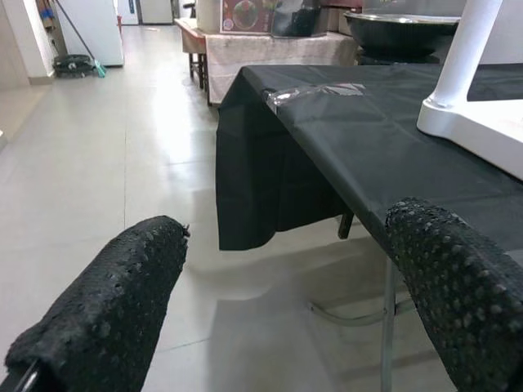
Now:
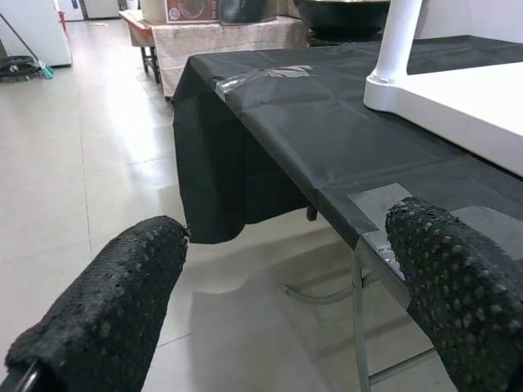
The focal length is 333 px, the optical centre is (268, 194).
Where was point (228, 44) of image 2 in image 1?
[277, 56]
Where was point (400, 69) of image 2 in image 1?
[459, 94]
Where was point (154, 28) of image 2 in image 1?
[207, 36]
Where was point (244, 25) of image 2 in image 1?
[294, 39]
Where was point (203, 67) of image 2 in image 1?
[256, 78]
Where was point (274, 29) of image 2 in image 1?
[323, 45]
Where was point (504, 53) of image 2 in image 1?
out of view
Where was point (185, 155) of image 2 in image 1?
[226, 161]
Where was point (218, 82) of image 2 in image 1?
[270, 94]
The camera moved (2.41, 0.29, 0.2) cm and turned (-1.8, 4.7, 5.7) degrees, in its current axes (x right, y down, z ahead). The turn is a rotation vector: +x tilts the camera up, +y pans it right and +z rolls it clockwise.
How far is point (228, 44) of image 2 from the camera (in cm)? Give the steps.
Same point in image 1: (277, 56)
Lens distortion: small
Corrected for the turn = (277, 56) rotated by (1.8, -4.7, -5.7) degrees = (235, 44)
Parallax in x = 235 - 228 = 7 px, too small to triangulate
Depth: about 125.1 cm
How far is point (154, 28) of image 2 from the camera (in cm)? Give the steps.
Same point in image 1: (207, 36)
Lens distortion: small
Corrected for the turn = (207, 36) rotated by (1.8, -4.7, -5.7) degrees = (160, 28)
Parallax in x = 160 - 154 = 6 px, too small to triangulate
Depth: about 112.5 cm
